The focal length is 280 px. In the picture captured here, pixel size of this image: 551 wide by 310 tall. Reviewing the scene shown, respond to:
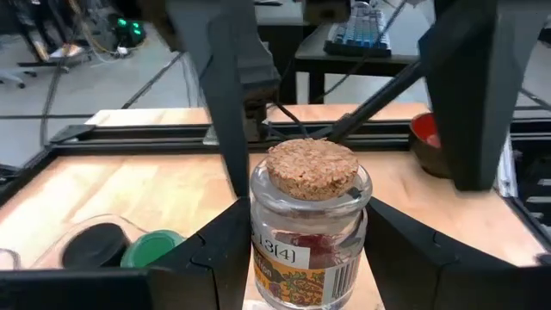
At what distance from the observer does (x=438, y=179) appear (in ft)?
1.349

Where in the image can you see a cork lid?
(312, 170)

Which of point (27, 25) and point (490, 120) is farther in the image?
point (27, 25)

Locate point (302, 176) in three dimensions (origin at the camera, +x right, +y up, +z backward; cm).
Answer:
(0.8, -0.6, -8.5)

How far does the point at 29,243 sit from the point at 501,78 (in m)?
0.503

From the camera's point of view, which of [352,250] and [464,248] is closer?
[464,248]

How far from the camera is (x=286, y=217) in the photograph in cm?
8.6

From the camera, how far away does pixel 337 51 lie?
662 mm

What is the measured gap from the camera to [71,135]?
1.728ft

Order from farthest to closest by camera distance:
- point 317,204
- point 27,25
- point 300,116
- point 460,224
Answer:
point 27,25 → point 300,116 → point 460,224 → point 317,204

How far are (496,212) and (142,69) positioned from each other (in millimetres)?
3639

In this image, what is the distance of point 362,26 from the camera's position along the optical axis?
2.431 feet

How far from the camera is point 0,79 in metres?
3.087

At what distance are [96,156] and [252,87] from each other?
0.323 metres

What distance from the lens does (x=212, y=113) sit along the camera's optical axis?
8.8 centimetres

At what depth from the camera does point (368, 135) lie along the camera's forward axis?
487 mm

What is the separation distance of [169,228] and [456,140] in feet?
1.171

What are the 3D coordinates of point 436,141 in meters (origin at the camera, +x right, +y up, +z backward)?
(0.237, 0.024, -0.415)
